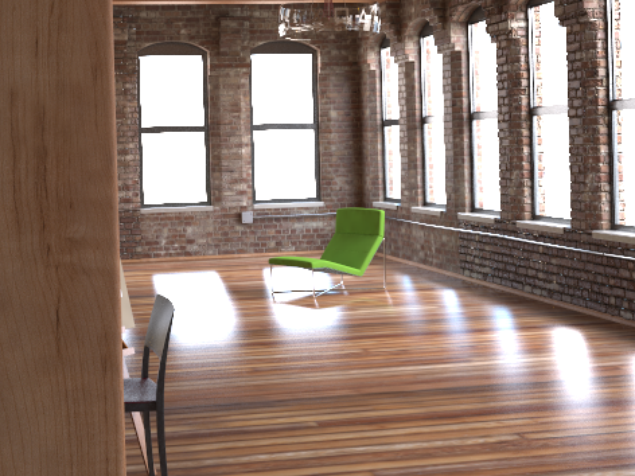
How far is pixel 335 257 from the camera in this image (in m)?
12.0

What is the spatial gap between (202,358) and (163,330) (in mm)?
4642

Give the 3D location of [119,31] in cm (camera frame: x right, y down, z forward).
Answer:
(-251, -261, 1482)

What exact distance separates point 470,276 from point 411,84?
9.05ft

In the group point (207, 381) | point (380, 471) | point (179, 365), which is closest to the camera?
point (380, 471)

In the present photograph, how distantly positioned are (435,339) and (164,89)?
7649 mm

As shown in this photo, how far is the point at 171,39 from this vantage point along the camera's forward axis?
49.8 feet

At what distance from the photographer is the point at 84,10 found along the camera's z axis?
1.64 metres

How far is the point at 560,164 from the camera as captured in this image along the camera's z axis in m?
10.7

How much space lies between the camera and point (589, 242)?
9918 millimetres

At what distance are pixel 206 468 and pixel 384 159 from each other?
10337 mm

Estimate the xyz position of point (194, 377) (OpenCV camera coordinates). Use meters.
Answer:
(-0.78, 0.88, 7.59)

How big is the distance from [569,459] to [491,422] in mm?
756

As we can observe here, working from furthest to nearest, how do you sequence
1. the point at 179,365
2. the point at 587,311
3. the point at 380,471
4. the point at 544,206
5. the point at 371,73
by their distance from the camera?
1. the point at 371,73
2. the point at 544,206
3. the point at 587,311
4. the point at 179,365
5. the point at 380,471

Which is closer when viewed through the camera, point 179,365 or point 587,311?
point 179,365

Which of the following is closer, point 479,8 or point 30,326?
point 30,326

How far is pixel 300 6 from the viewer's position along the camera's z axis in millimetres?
9015

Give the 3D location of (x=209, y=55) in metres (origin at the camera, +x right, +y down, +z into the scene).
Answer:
(-1.41, -2.37, 15.32)

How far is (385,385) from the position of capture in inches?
285

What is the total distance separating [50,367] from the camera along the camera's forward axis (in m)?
1.67

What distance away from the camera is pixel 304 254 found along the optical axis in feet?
51.8

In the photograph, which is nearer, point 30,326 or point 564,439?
point 30,326

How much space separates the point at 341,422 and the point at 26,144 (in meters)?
4.82
